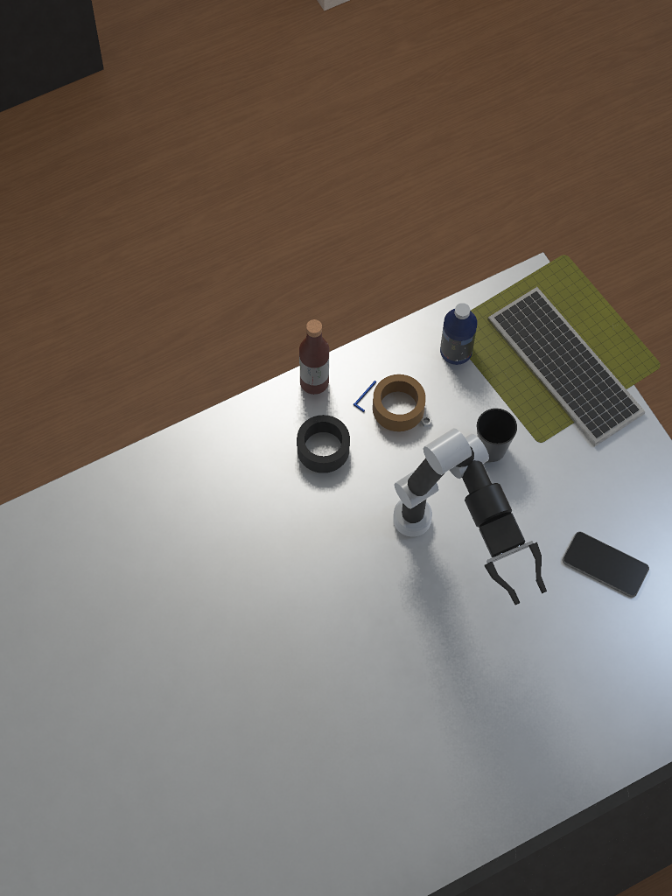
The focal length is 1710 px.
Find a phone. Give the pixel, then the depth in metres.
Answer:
(605, 564), 3.335 metres

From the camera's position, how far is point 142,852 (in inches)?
121.86

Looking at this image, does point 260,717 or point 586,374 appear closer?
point 260,717

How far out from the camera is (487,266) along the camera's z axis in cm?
463.8

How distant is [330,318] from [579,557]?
143.4 centimetres

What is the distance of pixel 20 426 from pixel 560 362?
5.152ft

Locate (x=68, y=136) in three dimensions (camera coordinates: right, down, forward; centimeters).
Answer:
(-75.2, -87.8, 480.6)

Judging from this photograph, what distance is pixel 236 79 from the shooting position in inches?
192.75

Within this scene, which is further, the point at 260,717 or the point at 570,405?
the point at 570,405

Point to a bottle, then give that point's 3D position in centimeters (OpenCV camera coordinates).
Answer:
(458, 334), at (24.6, -22.7, 341.8)

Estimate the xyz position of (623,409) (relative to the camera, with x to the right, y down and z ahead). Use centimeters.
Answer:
(58.4, -7.9, 346.9)

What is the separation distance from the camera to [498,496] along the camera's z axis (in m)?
3.014

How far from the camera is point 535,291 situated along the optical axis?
3588mm

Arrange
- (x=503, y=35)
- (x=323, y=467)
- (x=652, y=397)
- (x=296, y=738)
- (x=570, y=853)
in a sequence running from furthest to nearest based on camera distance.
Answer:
1. (x=503, y=35)
2. (x=652, y=397)
3. (x=323, y=467)
4. (x=296, y=738)
5. (x=570, y=853)

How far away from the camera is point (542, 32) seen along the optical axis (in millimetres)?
4978

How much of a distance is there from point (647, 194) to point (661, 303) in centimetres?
34.7

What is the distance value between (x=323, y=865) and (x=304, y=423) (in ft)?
2.848

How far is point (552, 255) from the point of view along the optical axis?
4.654 meters

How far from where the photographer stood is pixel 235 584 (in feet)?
10.884
